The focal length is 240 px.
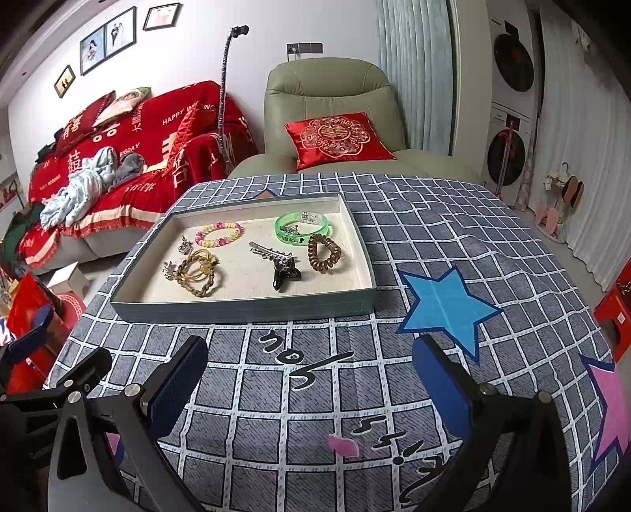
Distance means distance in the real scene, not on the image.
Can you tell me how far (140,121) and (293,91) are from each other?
109.0 cm

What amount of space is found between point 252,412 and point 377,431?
3.71 inches

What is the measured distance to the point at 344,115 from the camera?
1.020 meters

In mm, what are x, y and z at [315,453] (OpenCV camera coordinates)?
(5, 128, 133)

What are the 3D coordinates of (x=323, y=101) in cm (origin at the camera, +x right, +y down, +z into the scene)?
(7.9, -90.6, 108.2)

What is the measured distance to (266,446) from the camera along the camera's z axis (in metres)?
0.137

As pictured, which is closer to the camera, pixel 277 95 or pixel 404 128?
pixel 277 95

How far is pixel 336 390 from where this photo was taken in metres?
0.171

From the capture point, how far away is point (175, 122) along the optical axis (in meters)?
1.200

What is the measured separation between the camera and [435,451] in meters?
0.119

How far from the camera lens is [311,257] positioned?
276 mm

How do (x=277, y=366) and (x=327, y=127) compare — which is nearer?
(x=277, y=366)

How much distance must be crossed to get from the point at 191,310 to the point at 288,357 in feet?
0.334

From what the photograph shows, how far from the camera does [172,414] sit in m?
0.067

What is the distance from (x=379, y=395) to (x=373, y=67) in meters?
1.597

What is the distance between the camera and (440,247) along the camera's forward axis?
0.301 m

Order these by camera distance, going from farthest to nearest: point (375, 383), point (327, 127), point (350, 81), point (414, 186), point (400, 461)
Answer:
point (350, 81)
point (327, 127)
point (414, 186)
point (375, 383)
point (400, 461)
